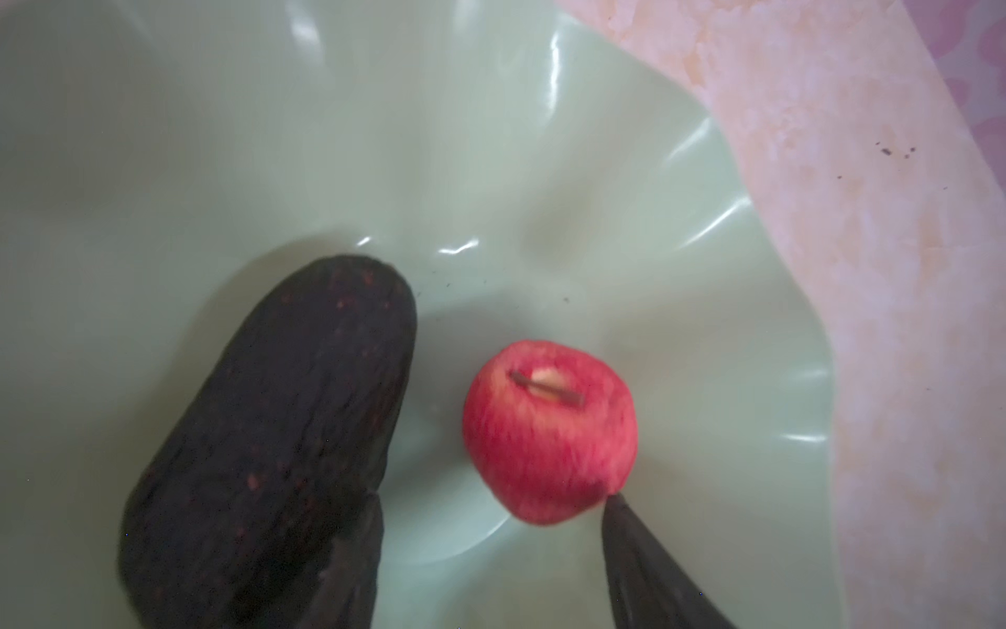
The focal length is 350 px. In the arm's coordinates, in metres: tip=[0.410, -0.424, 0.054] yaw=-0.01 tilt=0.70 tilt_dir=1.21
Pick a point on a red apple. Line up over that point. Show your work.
Red apple: pixel (549, 430)
Where the gripper would land: (462, 484)
Gap right in the picture ≈ 0.014 m
Gap up in the picture ≈ 0.021 m
Picture right, in the arm's axes = (cos(yaw), sin(yaw)) = (cos(-0.01), sin(-0.01)) = (1.000, -0.010)
Picture up, in the arm's axes = (-sin(yaw), cos(yaw)) = (0.010, 1.000)
Move = gap right × picture right + gap up × picture up = 0.014 × (1.000, -0.010) + 0.021 × (0.010, 1.000) = (0.014, 0.021) m
New position = tip + move = (0.410, -0.424) + (0.014, 0.021) = (0.424, -0.403) m
Distance to move = √(0.014² + 0.021²) = 0.025 m
Lined up before moving (within 0.02 m)? 0.025 ≥ 0.02, so no
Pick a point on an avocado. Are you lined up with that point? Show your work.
Avocado: pixel (283, 425)
Where the gripper would land: (462, 484)
Gap right in the picture ≈ -0.049 m
Gap up in the picture ≈ 0.025 m
Picture right, in the arm's axes = (cos(yaw), sin(yaw)) = (cos(-0.01), sin(-0.01)) = (1.000, -0.010)
Picture up, in the arm's axes = (-sin(yaw), cos(yaw)) = (0.010, 1.000)
Move = gap right × picture right + gap up × picture up = -0.049 × (1.000, -0.010) + 0.025 × (0.010, 1.000) = (-0.049, 0.025) m
New position = tip + move = (0.410, -0.424) + (-0.049, 0.025) = (0.361, -0.399) m
Distance to move = √((-0.049)² + 0.025²) = 0.055 m
Lined up (within 0.02 m)? 0.055 ≥ 0.02, so no
